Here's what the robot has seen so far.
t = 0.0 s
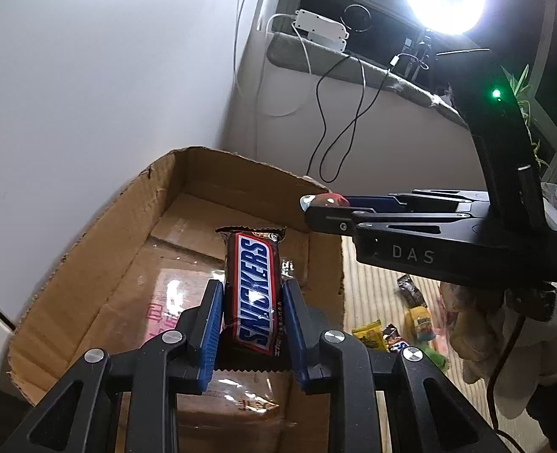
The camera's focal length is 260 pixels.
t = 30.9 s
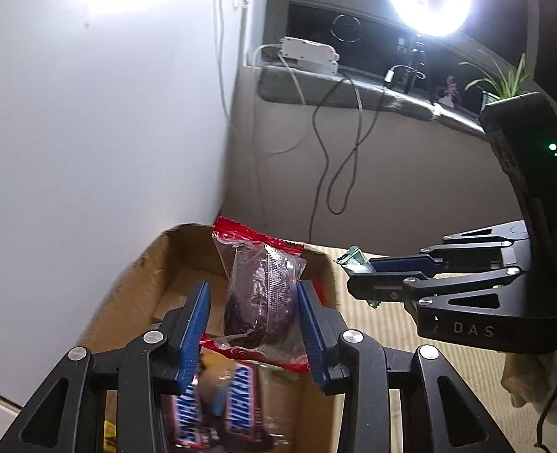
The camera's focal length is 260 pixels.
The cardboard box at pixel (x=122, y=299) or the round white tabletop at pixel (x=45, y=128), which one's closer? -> the round white tabletop
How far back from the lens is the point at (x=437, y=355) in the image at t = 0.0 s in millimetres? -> 211 mm
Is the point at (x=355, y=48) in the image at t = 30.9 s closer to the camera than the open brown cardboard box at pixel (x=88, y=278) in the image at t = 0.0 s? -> nope
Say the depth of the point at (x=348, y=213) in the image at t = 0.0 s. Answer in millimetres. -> 160 mm
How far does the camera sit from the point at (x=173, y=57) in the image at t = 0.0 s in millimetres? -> 208 mm
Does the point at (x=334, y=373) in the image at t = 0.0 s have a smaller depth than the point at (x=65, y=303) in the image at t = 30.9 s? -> yep
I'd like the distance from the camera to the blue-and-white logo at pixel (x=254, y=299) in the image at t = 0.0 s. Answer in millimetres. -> 112 mm
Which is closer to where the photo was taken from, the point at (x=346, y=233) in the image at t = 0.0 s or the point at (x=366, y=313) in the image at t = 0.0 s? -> the point at (x=346, y=233) in the image at t = 0.0 s
